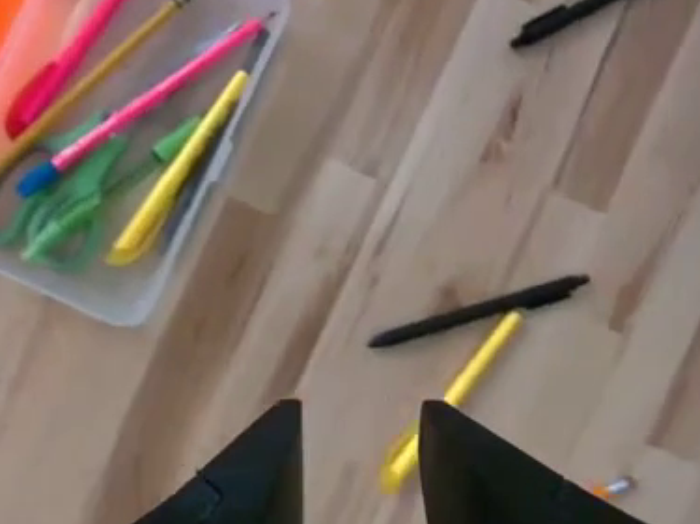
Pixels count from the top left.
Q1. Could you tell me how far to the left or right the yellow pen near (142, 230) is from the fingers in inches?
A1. left: 4

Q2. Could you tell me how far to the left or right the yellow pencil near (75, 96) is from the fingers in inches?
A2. left: 6

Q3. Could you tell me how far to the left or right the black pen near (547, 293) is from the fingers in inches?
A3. right: 5

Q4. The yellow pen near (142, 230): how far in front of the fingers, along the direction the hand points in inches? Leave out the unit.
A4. 10

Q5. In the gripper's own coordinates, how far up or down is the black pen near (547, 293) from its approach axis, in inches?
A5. down: 2

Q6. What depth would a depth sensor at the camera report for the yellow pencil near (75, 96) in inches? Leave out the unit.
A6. 14

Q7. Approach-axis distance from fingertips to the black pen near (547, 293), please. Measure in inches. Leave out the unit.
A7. 11

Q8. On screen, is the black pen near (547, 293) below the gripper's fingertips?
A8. no

